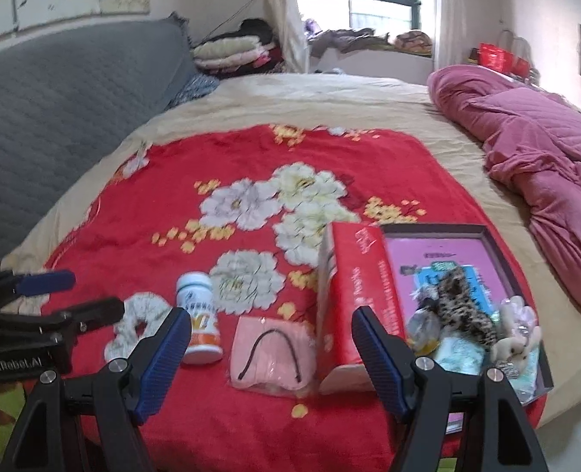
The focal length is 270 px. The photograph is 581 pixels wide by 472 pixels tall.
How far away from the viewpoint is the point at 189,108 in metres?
1.043

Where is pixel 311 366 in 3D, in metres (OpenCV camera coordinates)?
(0.024, 0.134, 0.250)

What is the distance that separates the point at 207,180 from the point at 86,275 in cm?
32.9

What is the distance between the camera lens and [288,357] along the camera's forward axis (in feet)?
0.859

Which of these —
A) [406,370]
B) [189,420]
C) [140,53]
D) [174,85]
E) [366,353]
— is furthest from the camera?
[174,85]

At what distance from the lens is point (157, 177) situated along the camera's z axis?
23.30 inches

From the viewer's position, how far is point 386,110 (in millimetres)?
944

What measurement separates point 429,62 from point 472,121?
2.357 m

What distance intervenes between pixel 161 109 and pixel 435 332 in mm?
1445

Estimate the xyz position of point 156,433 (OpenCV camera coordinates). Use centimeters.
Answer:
(-13.7, 20.9, 19.6)

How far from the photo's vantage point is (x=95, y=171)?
0.684m

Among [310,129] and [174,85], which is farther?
[174,85]

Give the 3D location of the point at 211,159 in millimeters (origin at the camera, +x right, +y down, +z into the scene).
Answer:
(-198, -193, 628)

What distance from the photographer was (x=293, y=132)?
690 millimetres

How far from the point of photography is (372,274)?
25.8 cm

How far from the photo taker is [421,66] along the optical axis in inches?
89.97

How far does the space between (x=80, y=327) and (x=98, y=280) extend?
0.310 m

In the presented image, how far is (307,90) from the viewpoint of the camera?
1.196 meters

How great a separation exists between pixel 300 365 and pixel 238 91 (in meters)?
1.376

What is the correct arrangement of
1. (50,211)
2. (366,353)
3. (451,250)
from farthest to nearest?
1. (50,211)
2. (451,250)
3. (366,353)

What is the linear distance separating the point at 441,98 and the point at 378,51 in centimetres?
203.2

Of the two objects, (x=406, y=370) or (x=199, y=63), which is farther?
(x=199, y=63)

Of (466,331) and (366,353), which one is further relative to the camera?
(466,331)
